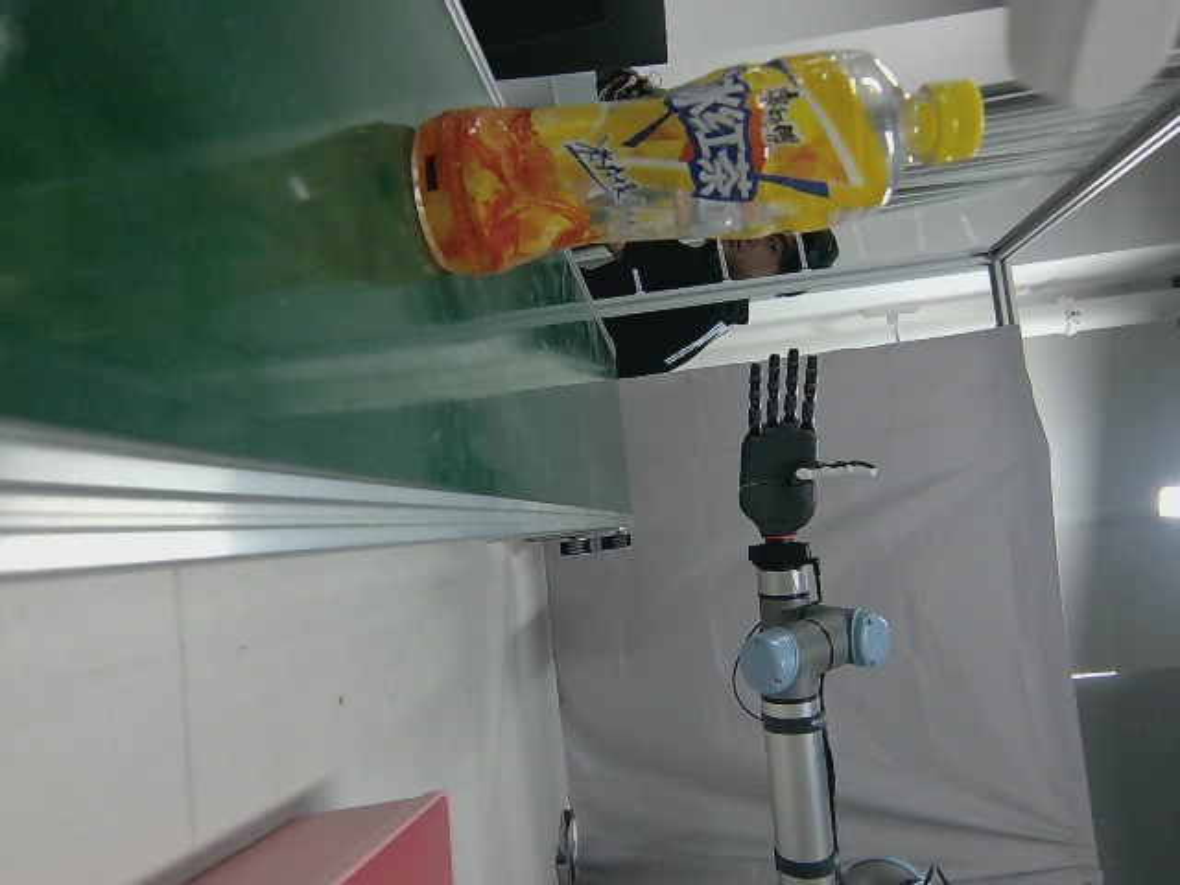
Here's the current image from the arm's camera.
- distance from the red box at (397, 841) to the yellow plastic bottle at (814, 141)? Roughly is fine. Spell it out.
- fifty centimetres
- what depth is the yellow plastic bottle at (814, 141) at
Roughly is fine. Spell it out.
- thirty-two centimetres
